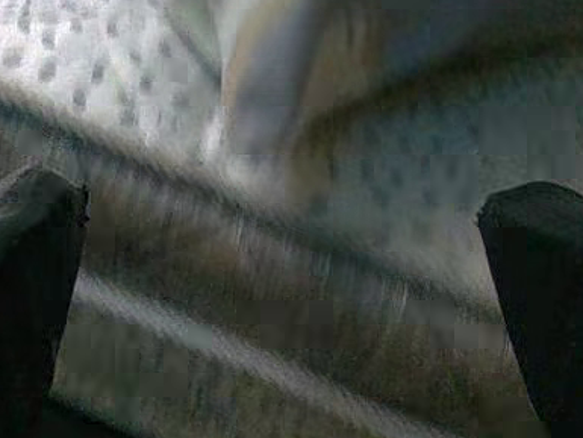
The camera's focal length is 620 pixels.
camera depth of the spot at pixel (135, 31): 256 mm
the spot at pixel (106, 212) range from camera: 225 mm
the spot at pixel (289, 231) camera distance: 217 mm
range to the spot at pixel (193, 172): 219 mm
range to the spot at pixel (456, 323): 215 mm
the spot at pixel (456, 323) → the spot at pixel (347, 355) length: 40 mm
